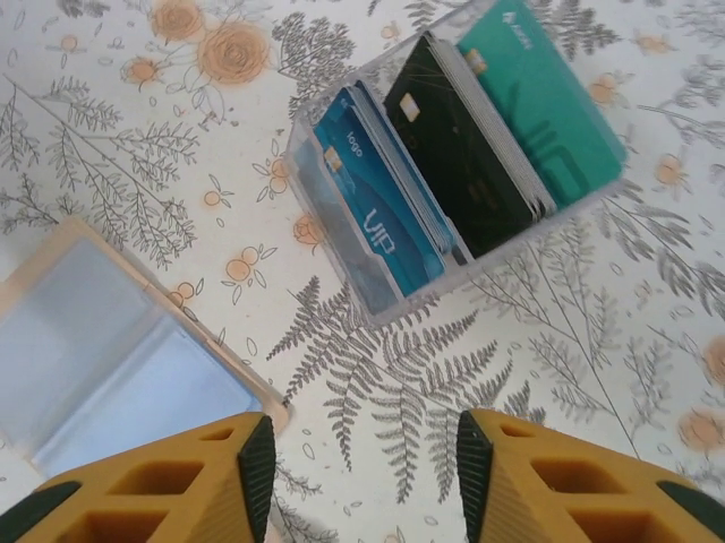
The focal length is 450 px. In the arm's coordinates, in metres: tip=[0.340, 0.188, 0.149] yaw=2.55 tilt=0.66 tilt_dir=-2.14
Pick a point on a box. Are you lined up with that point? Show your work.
Box: at (329, 243)
Spot straight below the gripper: (371, 390)
Offset right in the picture ≈ -0.021 m
Offset up in the picture ≈ 0.074 m
Picture right, in the arm's axes = (cos(yaw), sin(yaw)) = (cos(2.55), sin(2.55)) = (-0.830, 0.558)
Picture up, in the arm's axes = (-sin(yaw), cos(yaw)) = (-0.558, -0.830)
Move = offset right × picture right + offset up × picture up = -0.021 × (-0.830, 0.558) + 0.074 × (-0.558, -0.830) = (-0.024, -0.073) m
New position = tip + move = (0.340, 0.188) + (-0.024, -0.073) = (0.316, 0.115) m
Length of the move = √((-0.024)² + (-0.073)²) = 0.077 m
Lined up (within 0.02 m)? 0.077 ≥ 0.02, so no
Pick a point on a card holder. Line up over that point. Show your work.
Card holder: at (108, 362)
Spot straight below the gripper: (371, 390)
Offset right in the picture ≈ -0.136 m
Offset up in the picture ≈ 0.014 m
Picture right, in the arm's axes = (cos(yaw), sin(yaw)) = (cos(2.55), sin(2.55)) = (-0.830, 0.558)
Picture up, in the arm's axes = (-sin(yaw), cos(yaw)) = (-0.558, -0.830)
Move = offset right × picture right + offset up × picture up = -0.136 × (-0.830, 0.558) + 0.014 × (-0.558, -0.830) = (0.105, -0.088) m
New position = tip + move = (0.340, 0.188) + (0.105, -0.088) = (0.445, 0.100) m
Length of the move = √(0.105² + (-0.088)²) = 0.137 m
Already lined up (within 0.02 m)? 0.137 ≥ 0.02, so no
